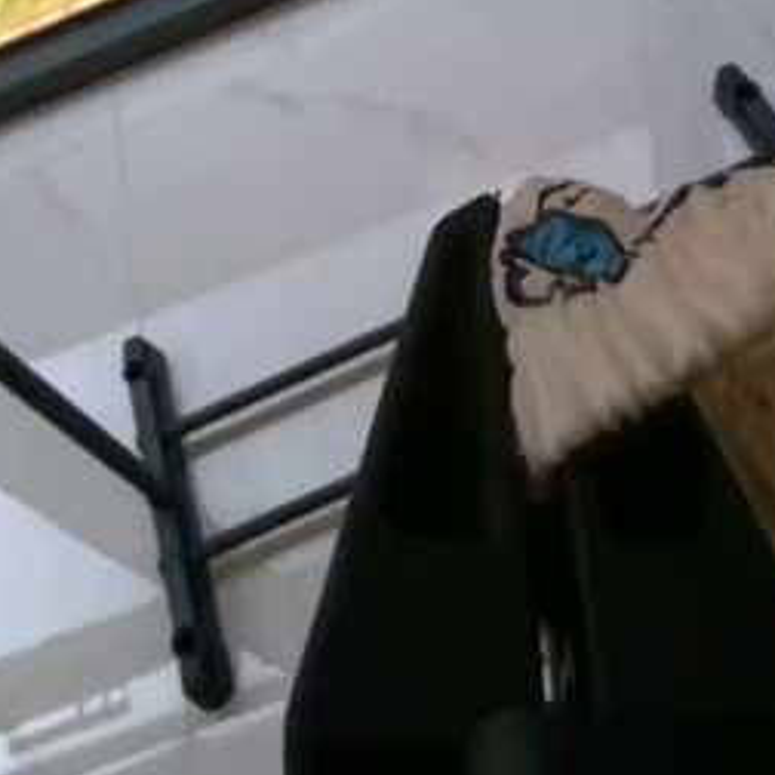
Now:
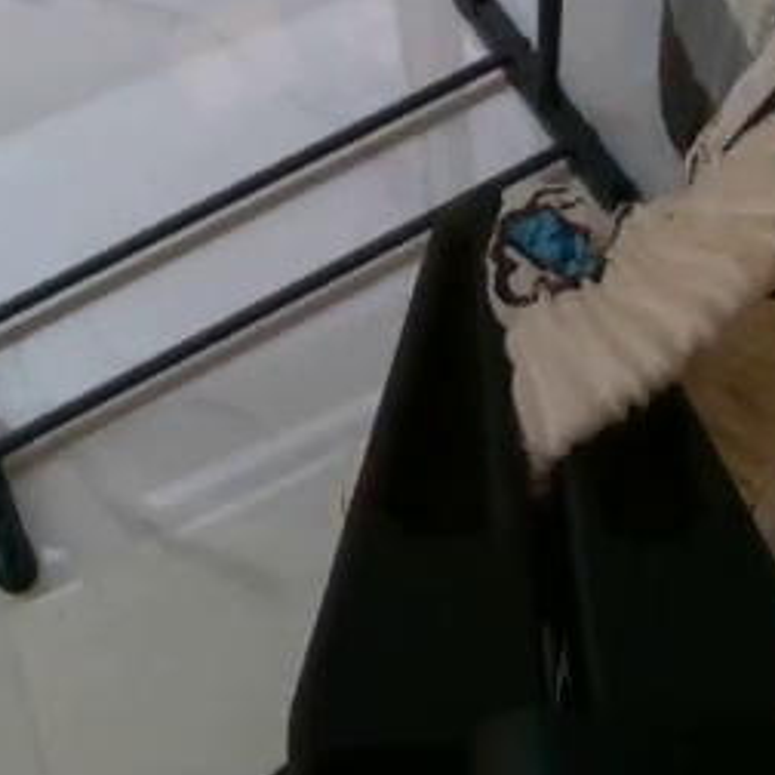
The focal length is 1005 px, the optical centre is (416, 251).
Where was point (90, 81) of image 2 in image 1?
[333, 182]
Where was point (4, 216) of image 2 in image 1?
[239, 312]
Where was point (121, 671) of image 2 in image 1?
out of view
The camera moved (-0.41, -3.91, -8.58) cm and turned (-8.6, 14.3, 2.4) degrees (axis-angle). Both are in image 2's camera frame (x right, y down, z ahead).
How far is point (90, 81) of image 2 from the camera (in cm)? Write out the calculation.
In image 1: (333, 182)
Lens distortion: small
With the camera's turn undone = (333, 182) rotated by (8.6, -14.3, -2.4) degrees = (58, 28)
Parallax in y = 28 - 81 = -53 px
Pixels from centre = 28 - 251 = -223 px
Depth = (focal length * move down - pixels from centre * move ahead) / parallax = (1005 * (-3.91) - (-223) * (-8.58)) / (-53) = (-3929.55 - 1913.34) / (-53) = -5842.89 / (-53) = 110.2 cm
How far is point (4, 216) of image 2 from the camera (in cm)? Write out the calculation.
In image 1: (239, 312)
Lens distortion: small
With the camera's turn undone = (239, 312) rotated by (8.6, -14.3, -2.4) degrees = (-39, 172)
Parallax in y = 172 - 216 = -44 px
Pixels from centre = 172 - 251 = -79 px
Depth = (focal length * move down - pixels from centre * move ahead) / parallax = (1005 * (-3.91) - (-79) * (-8.58)) / (-44) = (-3929.55 - 677.82) / (-44) = -4607.37 / (-44) = 104.7 cm
